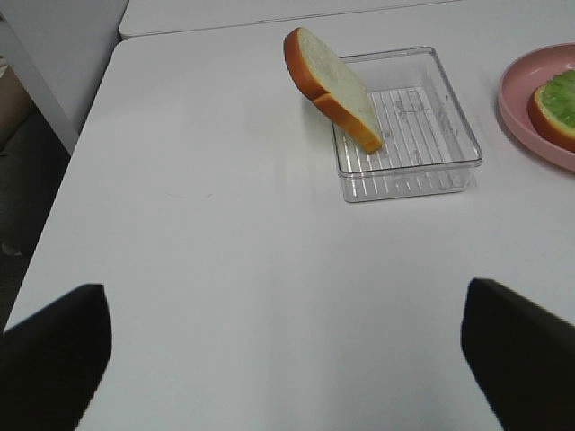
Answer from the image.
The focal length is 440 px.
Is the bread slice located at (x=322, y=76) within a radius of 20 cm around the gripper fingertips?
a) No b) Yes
a) No
